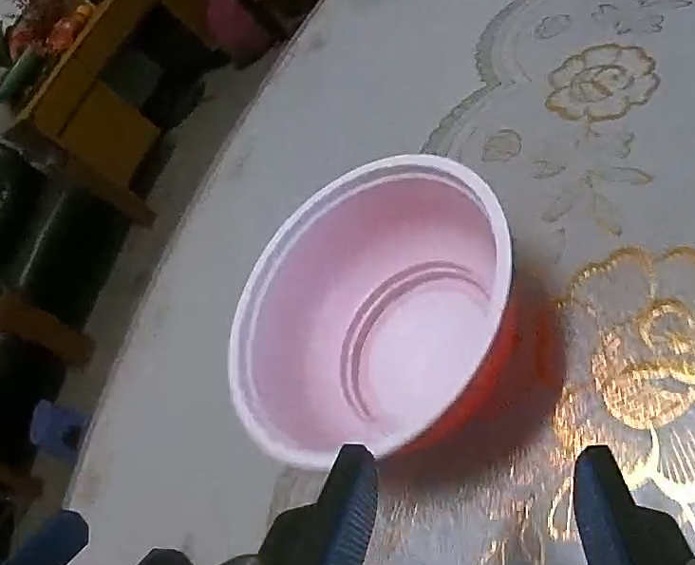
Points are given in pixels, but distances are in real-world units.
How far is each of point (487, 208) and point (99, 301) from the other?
8.296ft

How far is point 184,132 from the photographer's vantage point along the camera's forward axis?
2.684 meters

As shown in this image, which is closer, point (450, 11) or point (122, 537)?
point (122, 537)

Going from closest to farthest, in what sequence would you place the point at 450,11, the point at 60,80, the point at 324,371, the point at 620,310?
1. the point at 620,310
2. the point at 324,371
3. the point at 450,11
4. the point at 60,80

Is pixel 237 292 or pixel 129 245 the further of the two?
pixel 129 245

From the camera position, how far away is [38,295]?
2.154 metres

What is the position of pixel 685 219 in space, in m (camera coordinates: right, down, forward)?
(0.122, -0.024, 0.186)

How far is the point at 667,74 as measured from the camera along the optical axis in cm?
22.1

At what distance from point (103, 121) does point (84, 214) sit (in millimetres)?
415

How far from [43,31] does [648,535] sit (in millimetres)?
2980

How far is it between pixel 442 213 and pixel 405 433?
9.1 cm

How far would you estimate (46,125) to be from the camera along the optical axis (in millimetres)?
2155

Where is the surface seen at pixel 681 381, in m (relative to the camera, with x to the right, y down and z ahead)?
(0.105, 0.032, 0.162)

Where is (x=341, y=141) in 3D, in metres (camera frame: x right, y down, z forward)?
(-0.005, -0.083, 0.342)

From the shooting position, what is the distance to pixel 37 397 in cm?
215.7

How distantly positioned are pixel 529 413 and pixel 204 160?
2.359m

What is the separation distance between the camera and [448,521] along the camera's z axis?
7.49 inches

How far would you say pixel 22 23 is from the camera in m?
2.255

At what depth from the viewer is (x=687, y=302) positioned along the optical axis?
17.2 centimetres

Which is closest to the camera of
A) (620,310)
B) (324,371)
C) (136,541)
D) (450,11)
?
(620,310)

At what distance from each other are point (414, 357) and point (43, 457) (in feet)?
8.023

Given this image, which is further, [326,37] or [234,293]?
[326,37]

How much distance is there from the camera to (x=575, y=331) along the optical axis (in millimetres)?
194
